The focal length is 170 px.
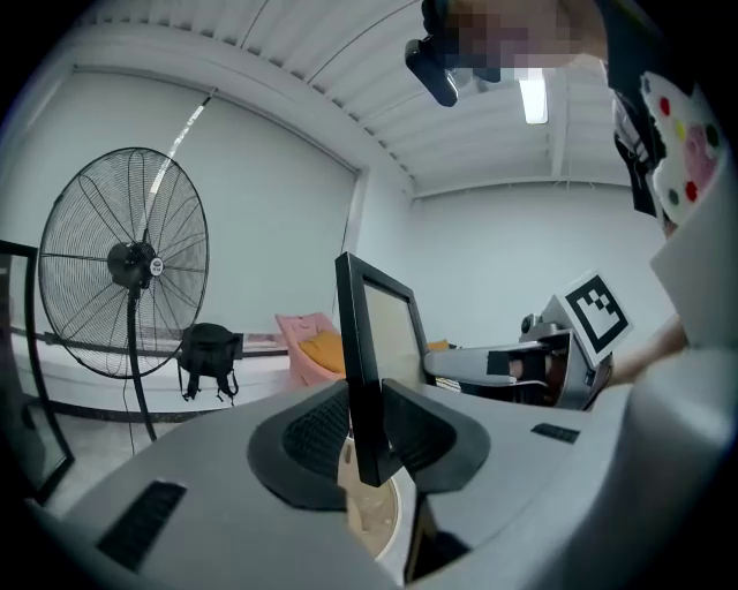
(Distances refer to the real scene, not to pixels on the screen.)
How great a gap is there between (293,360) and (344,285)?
106.9 centimetres

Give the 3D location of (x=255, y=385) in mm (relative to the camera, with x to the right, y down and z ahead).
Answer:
(-845, 674, 1096)

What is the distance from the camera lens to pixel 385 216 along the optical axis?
2049mm

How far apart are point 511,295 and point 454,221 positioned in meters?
1.204

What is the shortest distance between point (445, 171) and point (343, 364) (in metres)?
2.670

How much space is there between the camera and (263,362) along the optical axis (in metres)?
1.292

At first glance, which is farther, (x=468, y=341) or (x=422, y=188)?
(x=422, y=188)

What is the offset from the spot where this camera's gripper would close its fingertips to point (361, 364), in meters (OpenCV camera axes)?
(-0.012, -0.011, -0.007)

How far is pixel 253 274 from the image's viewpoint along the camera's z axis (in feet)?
4.010

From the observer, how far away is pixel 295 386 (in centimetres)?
101.4

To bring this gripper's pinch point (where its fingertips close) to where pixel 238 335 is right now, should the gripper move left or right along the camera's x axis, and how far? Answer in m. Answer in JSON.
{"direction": "left", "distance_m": 0.961}

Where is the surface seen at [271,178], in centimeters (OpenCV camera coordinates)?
(-80.9, -100.3, 119.3)

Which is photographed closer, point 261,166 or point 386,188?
point 261,166

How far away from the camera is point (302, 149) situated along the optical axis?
1.332m

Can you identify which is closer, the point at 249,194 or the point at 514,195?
the point at 249,194

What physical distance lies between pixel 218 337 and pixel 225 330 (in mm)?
93

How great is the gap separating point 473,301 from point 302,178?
228.7 cm

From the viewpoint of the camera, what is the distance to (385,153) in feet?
5.987

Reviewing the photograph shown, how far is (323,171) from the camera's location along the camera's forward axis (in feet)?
5.063

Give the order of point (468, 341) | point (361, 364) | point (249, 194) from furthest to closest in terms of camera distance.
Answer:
point (468, 341) > point (249, 194) > point (361, 364)

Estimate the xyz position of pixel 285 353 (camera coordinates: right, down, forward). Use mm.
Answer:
(-796, 553, 1555)

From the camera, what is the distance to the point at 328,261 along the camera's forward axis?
1737mm

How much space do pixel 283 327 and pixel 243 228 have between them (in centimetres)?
83.3

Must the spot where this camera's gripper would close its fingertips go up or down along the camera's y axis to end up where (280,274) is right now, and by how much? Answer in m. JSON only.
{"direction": "up", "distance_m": 0.239}

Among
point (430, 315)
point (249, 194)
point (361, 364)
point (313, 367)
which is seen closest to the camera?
point (361, 364)

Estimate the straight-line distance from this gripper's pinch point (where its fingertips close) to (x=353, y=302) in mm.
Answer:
52

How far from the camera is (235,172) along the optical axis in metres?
0.974
